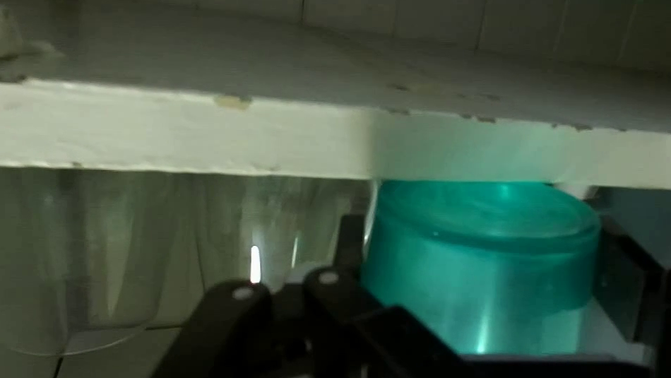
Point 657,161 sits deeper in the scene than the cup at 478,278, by 3.9 cm.
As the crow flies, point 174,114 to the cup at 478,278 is 8.8 cm.
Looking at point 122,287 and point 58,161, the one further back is point 122,287.
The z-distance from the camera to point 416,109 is 14.7 cm.
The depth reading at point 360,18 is 43.8 cm.
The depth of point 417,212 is 14.7 cm.
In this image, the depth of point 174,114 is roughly 12.9 cm.
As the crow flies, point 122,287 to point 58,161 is 13.2 cm.
